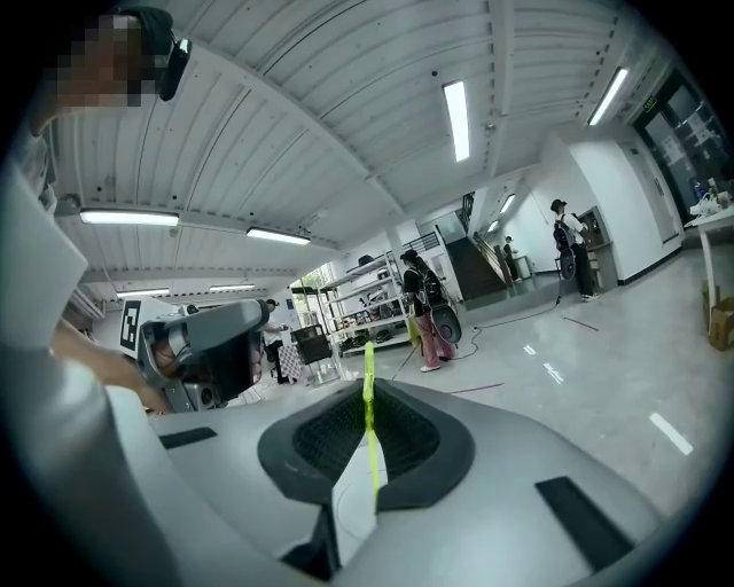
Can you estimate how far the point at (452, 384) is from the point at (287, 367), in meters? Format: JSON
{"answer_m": 2.64}

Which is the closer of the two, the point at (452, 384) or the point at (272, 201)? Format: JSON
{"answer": "point at (452, 384)"}

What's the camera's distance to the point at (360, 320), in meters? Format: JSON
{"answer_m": 4.54}

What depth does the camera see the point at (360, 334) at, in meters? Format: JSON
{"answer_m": 4.41}

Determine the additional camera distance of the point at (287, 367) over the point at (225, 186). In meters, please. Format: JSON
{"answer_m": 1.17}

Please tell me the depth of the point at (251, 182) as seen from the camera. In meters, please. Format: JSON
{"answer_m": 1.77}

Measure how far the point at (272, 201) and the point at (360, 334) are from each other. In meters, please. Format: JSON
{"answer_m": 3.50}

